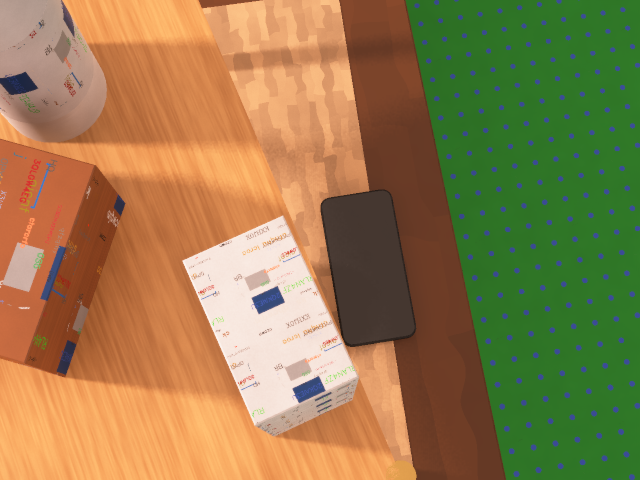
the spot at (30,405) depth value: 654 millimeters
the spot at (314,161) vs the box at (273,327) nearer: the box at (273,327)
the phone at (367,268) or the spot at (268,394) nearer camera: the spot at (268,394)
